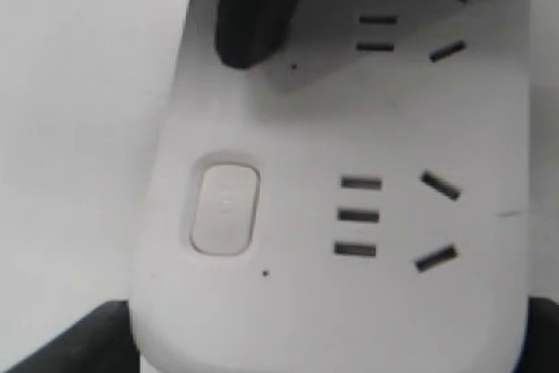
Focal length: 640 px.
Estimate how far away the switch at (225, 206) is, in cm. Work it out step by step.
Real size ≈ 1.7 cm
Edge pixels: (218, 254), (232, 164)
Size in the image = √((232 - 218)² + (254 - 164)²) = 91 px
Distance from the camera = focal length × real size / size in the image = 640 × 1.7 / 91 = 12.0 cm
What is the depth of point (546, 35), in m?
0.159
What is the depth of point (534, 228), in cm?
14.3
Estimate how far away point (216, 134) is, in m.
0.124
